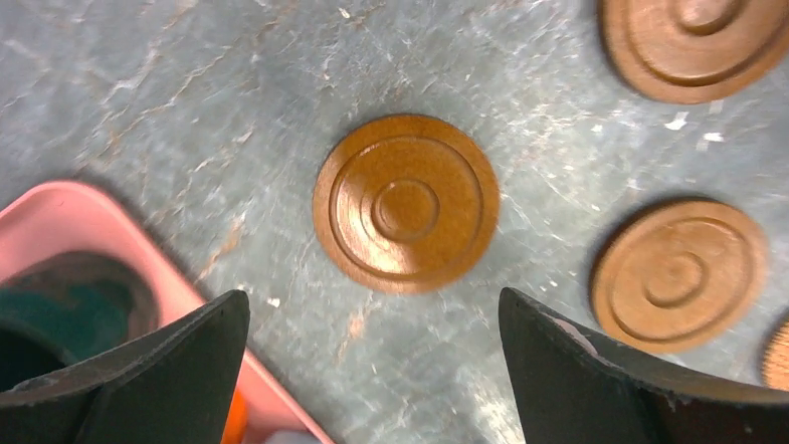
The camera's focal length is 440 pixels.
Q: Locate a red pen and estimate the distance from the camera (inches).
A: Red pen not visible.
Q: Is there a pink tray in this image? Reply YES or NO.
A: YES.
